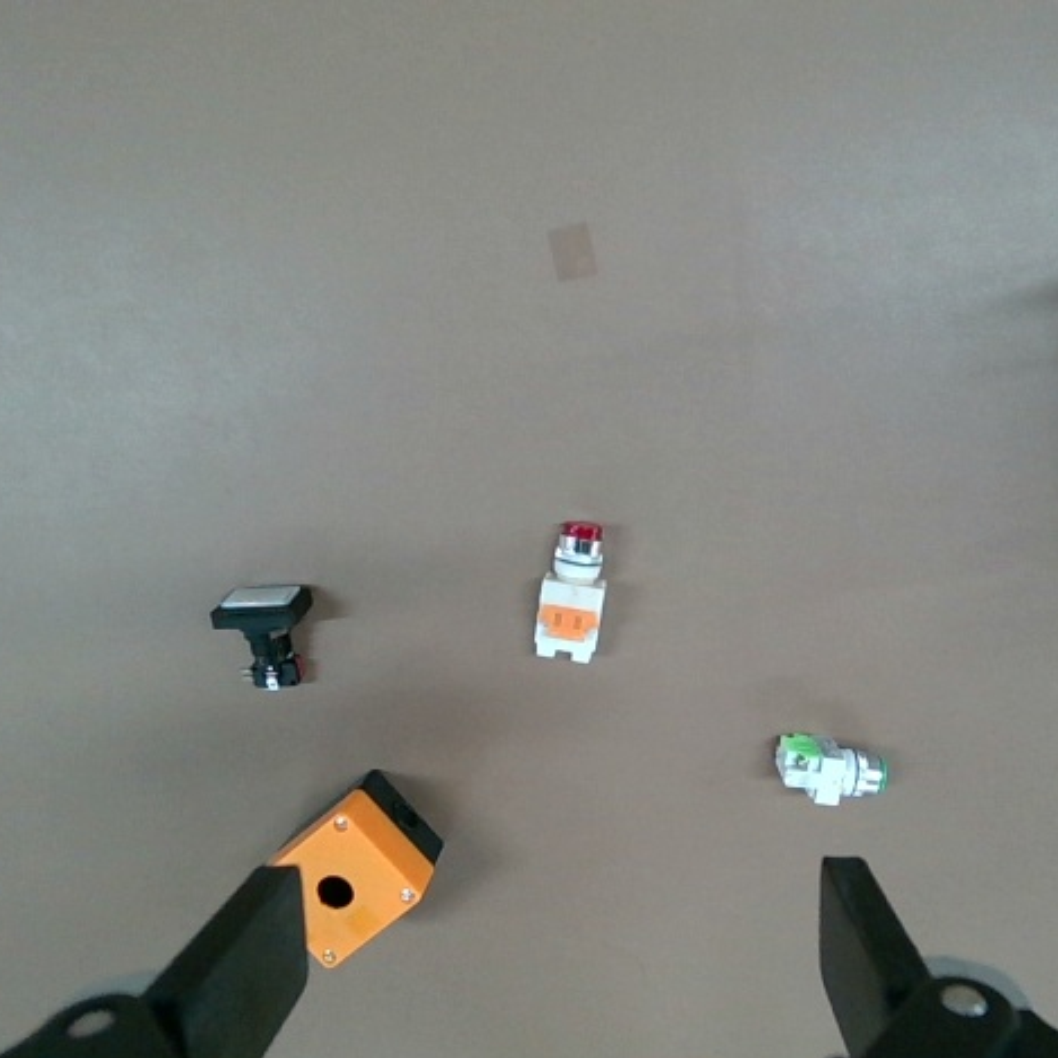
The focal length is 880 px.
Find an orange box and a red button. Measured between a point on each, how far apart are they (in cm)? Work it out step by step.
Orange box: at (359, 869), depth ≈ 50.5 cm
Red button: at (574, 598), depth ≈ 51.8 cm
Offset across the image ≈ 20.0 cm
Depth offset = 51.8 - 50.5 = 1.3 cm
Distance = sqrt(offset across the image^2 + depth offset^2) = sqrt(20.0^2 + 1.3^2) = 20.0 cm
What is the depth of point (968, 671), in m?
0.545
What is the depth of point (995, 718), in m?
0.551
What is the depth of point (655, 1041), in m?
0.601
